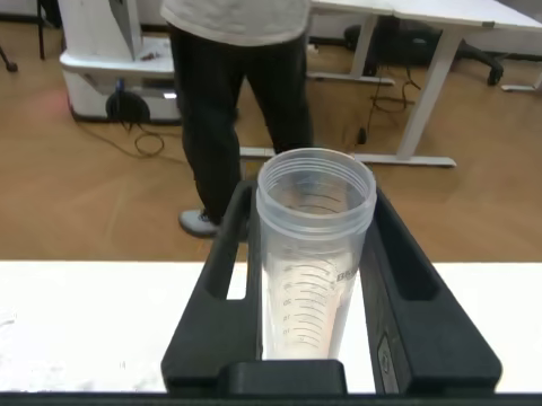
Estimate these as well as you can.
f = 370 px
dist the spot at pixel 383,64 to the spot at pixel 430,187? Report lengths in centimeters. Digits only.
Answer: 149
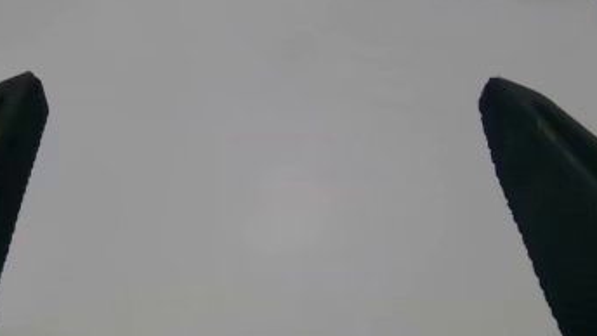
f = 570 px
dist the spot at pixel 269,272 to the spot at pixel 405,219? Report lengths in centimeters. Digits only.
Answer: 8
